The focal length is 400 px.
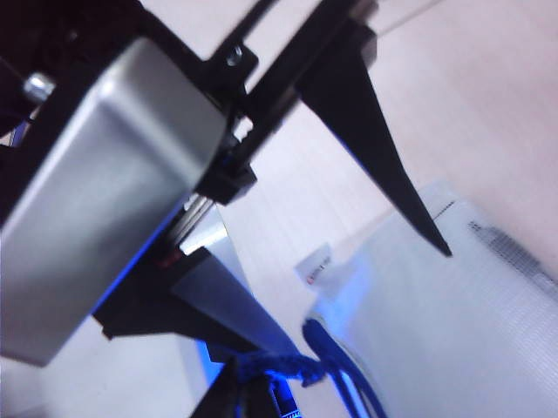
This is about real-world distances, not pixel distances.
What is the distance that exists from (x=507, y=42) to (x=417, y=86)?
0.09m

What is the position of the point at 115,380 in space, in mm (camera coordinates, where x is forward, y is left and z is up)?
(393, 166, -170)

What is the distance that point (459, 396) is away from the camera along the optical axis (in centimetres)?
30.3

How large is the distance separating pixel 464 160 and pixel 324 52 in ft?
0.88

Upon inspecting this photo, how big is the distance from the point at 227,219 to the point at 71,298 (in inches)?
13.22

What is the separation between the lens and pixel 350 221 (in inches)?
14.64

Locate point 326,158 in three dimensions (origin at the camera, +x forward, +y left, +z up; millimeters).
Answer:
(400, -43, 50)

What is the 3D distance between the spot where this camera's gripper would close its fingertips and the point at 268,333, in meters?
0.09

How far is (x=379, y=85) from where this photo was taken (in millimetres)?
408

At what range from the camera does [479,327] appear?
0.31m

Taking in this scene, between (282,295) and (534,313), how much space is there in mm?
204

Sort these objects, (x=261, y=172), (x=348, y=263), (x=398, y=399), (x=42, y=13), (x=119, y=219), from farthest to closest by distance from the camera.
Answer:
1. (x=261, y=172)
2. (x=348, y=263)
3. (x=398, y=399)
4. (x=42, y=13)
5. (x=119, y=219)

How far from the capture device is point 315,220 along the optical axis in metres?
0.38

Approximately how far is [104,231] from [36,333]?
0.085 ft

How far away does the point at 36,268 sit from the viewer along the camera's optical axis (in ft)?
0.24

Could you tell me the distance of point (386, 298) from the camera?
0.34m

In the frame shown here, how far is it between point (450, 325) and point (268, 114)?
0.25 meters

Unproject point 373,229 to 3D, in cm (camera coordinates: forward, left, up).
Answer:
(36.3, -8.2, -2.0)

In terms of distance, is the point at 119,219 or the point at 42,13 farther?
the point at 42,13

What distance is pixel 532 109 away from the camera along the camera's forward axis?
0.35 meters

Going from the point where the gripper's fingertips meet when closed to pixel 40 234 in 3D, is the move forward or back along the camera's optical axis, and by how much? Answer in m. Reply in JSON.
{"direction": "back", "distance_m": 0.024}

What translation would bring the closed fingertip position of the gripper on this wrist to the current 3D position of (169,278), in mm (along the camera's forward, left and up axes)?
(69, 39, 8)

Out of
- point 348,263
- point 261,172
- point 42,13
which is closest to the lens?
point 42,13

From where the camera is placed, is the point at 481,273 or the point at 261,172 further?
the point at 261,172

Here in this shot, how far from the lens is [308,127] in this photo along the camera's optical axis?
16.42 inches

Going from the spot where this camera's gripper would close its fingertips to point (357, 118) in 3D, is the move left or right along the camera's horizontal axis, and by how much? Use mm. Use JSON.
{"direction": "right", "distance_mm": 33}

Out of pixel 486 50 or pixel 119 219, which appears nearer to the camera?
pixel 119 219
